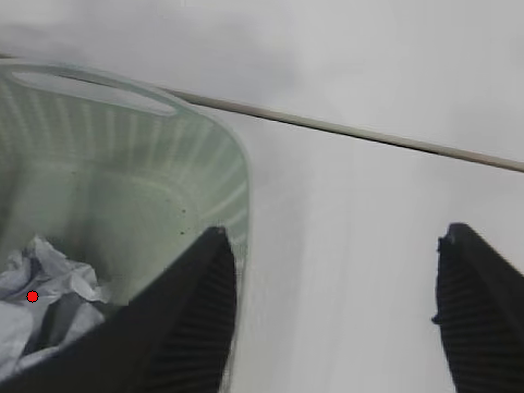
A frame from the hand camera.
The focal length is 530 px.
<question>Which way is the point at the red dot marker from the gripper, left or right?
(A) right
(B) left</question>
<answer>B</answer>
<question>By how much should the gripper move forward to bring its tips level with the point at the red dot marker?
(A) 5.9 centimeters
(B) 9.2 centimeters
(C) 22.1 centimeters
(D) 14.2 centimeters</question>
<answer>B</answer>
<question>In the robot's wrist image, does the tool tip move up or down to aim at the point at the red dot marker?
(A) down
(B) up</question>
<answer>A</answer>
